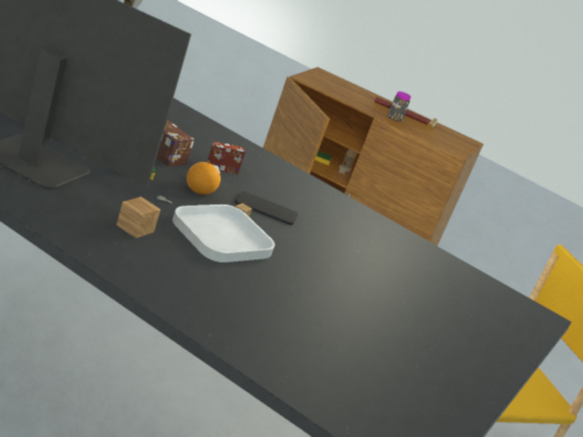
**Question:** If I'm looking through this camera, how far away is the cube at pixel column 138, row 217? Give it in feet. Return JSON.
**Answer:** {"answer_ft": 6.5}

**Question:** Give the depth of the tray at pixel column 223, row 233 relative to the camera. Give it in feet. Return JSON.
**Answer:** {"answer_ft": 7.0}

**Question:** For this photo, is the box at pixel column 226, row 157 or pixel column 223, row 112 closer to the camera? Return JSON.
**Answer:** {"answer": "box at pixel column 226, row 157"}

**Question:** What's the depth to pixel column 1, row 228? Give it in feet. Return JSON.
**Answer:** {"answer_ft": 11.9}

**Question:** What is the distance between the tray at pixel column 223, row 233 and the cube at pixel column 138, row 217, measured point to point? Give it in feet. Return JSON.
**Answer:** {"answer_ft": 0.8}

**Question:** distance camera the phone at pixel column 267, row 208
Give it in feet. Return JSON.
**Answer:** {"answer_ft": 7.6}

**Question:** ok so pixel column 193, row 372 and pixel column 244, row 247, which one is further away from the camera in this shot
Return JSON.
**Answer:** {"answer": "pixel column 193, row 372"}

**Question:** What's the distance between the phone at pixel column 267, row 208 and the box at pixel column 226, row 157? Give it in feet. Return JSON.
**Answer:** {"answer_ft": 0.7}

